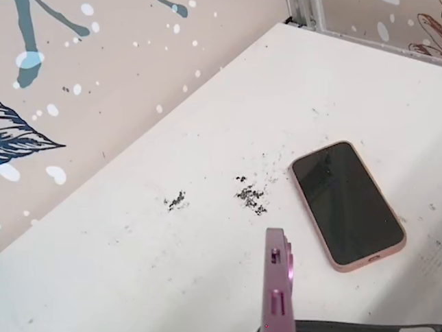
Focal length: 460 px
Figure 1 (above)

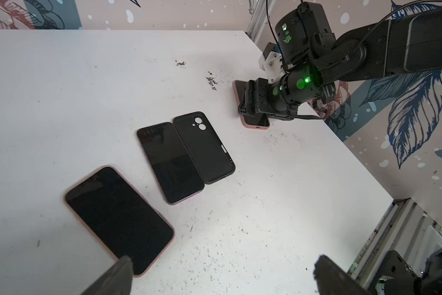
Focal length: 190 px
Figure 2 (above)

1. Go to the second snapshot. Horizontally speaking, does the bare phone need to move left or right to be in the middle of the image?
right
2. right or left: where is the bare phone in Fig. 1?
right
